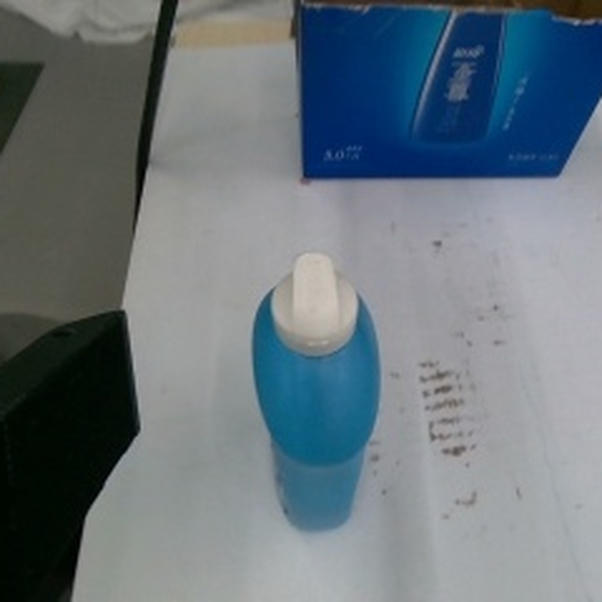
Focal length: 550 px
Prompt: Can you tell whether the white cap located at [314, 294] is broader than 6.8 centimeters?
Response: no

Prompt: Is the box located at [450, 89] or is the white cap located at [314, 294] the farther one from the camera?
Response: The box is farther.

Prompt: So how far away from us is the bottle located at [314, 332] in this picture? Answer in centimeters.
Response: It's roughly 19.9 centimeters from the lens.

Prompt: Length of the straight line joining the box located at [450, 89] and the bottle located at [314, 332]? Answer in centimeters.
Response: They're about 30.7 centimeters apart.

